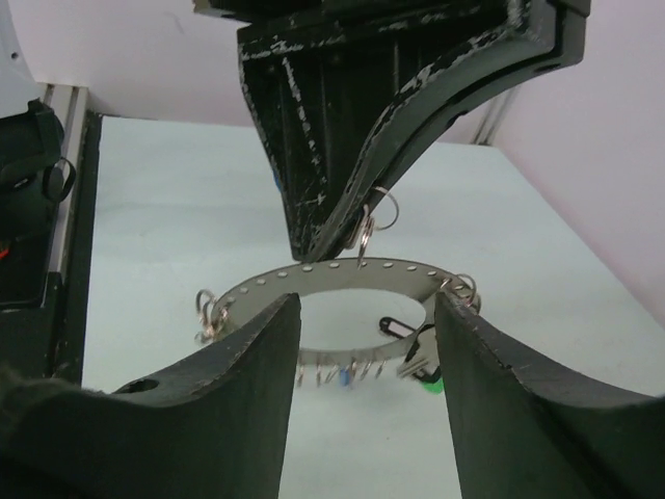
Between the surface at 400,31 and the surface at 451,462, the one that lies farther from the camera is the surface at 451,462.
Comparing how far the surface at 118,171 and the surface at 500,217 are from the camera, the farther is the surface at 500,217.
In this image, the depth of the surface at 427,213 is roughly 66 cm.
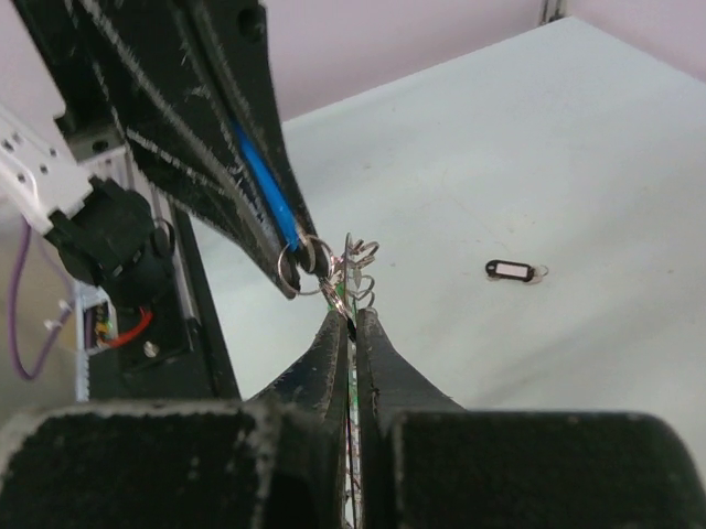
Between the surface at 558,225 and the surface at 330,370, the one that lies farther from the camera is the surface at 558,225.
Comparing how far the surface at 215,144 and the surface at 686,103 are from the camera, the farther is the surface at 686,103.
In this image, the depth of the surface at 502,288 is roughly 48 cm.
